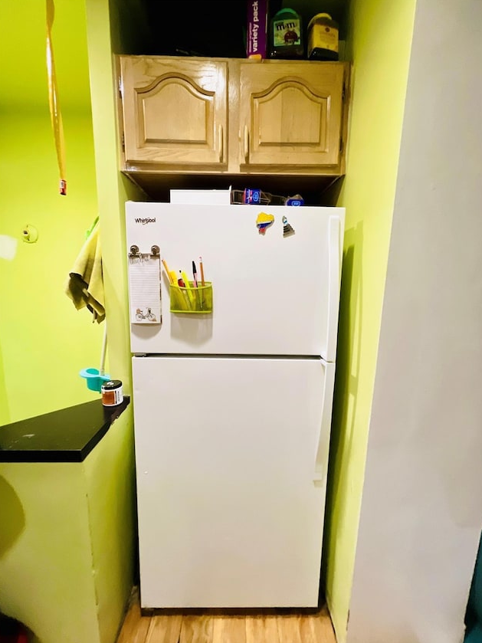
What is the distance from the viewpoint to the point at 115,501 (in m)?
1.12

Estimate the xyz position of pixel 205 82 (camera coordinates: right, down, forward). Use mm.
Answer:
(-127, -861, 1046)

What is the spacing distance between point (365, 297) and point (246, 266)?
0.42 metres

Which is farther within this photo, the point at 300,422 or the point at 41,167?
the point at 41,167

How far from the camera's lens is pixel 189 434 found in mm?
1076

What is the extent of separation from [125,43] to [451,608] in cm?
247

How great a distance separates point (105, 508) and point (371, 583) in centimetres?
98

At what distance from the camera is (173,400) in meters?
1.05

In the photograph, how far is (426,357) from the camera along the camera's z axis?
2.97 ft

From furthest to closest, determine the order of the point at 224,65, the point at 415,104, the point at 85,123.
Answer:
the point at 85,123 → the point at 224,65 → the point at 415,104

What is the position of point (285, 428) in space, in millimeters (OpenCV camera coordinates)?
(166, 400, 1080)

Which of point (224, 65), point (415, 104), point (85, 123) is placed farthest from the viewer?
point (85, 123)

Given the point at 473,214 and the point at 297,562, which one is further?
the point at 297,562

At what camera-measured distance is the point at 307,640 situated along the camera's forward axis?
1.14 meters

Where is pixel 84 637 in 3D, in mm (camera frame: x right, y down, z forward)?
(-527, 1064, 974)

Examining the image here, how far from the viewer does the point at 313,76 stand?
106 centimetres

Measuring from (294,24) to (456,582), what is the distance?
82.1 inches

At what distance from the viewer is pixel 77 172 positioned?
167cm

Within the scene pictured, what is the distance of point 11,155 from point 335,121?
1771mm

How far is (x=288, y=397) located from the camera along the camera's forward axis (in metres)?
1.06

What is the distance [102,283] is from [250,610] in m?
1.51

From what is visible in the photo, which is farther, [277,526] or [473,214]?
[277,526]

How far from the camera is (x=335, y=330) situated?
99 cm
